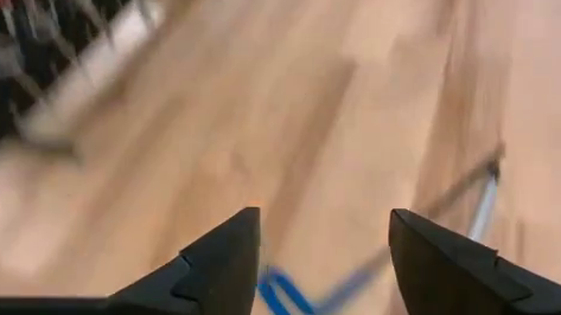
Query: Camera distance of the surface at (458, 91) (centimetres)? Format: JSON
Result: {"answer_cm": 28}
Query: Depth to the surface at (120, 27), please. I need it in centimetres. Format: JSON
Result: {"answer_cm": 45}
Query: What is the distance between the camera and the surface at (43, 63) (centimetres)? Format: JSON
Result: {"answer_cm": 34}
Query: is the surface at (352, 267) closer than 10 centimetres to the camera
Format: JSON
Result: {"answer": false}
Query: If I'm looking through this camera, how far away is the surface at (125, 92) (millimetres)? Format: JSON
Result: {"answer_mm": 372}
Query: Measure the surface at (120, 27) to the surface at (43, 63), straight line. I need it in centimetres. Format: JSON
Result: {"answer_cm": 14}
